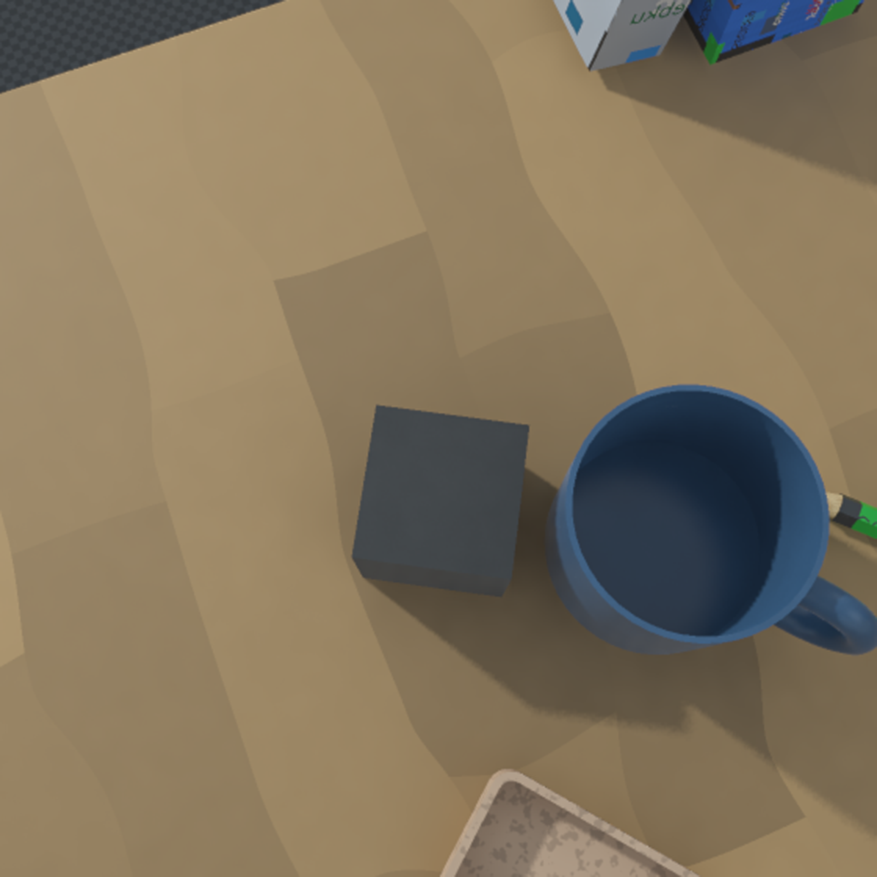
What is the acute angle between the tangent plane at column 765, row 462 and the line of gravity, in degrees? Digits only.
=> 0
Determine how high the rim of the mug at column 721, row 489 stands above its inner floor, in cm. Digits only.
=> 5.5
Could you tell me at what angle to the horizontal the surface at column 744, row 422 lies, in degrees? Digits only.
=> 90
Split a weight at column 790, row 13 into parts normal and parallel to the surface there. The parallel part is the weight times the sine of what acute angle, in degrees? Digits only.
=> 90
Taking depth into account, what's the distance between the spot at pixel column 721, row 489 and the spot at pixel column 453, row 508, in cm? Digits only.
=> 9.8
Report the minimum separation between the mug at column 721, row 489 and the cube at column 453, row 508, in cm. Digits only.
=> 1.1
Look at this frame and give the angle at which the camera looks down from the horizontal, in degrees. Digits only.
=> 75
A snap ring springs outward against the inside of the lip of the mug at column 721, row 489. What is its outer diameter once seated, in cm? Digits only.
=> 6.8
